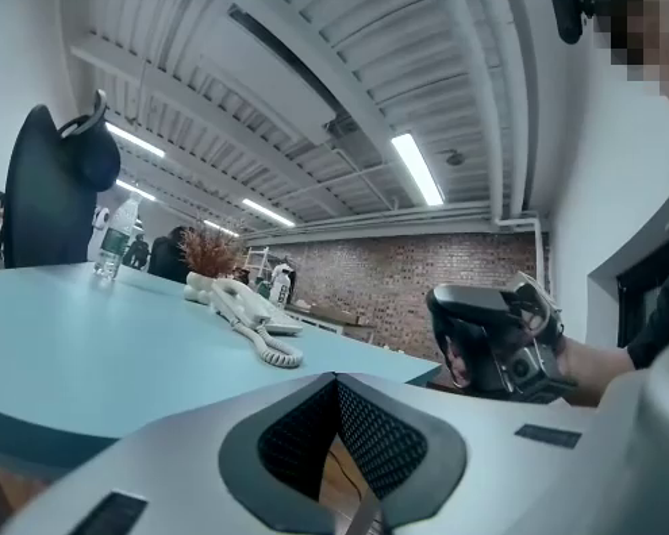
Let me check the distance from pixel (311, 126) to the telephone seen at (239, 304). Use a full sentence. A string stretched from pixel (311, 126) to the telephone seen at (239, 304) would measure 2.35 metres.
Along the viewing direction, how far away is pixel (216, 110)? Use a full sentence. From the look of it, pixel (216, 110) is 2.18 metres from the camera.
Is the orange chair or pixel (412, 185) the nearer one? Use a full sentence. No orange chair in view, so I can't say.
